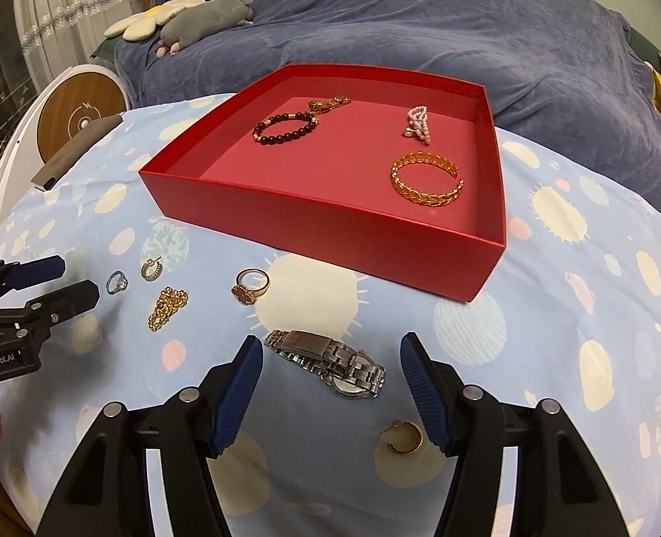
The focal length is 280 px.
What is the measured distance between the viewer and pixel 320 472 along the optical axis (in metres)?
0.105

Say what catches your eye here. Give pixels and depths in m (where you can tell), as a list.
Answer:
- gold charm (319, 107): 0.277 m
- shallow red cardboard box (330, 223): 0.137 m
- open gold cuff bangle (426, 182)
- steel link-band wristwatch (330, 363)

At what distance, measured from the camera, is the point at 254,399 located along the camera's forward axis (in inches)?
5.01

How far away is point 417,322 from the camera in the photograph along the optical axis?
0.480 feet

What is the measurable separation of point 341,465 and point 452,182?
20.5 centimetres

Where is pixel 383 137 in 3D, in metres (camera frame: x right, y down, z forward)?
(0.051, -0.125, 0.246)

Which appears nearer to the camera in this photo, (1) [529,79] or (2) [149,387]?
(2) [149,387]

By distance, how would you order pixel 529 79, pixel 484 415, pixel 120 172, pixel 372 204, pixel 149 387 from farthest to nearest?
1. pixel 529 79
2. pixel 120 172
3. pixel 372 204
4. pixel 149 387
5. pixel 484 415

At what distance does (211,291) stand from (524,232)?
21.7 cm

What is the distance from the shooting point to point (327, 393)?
128 mm

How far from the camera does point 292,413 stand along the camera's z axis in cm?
12.3

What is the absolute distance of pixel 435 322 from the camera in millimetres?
145

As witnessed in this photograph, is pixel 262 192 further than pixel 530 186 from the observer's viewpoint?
No

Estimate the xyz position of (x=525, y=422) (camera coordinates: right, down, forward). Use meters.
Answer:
(0.059, 0.047, 0.061)

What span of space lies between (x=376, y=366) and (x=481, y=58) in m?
0.776

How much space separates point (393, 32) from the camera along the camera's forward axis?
575 mm

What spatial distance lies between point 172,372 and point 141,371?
24 millimetres

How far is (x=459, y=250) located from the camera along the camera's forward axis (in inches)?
4.53
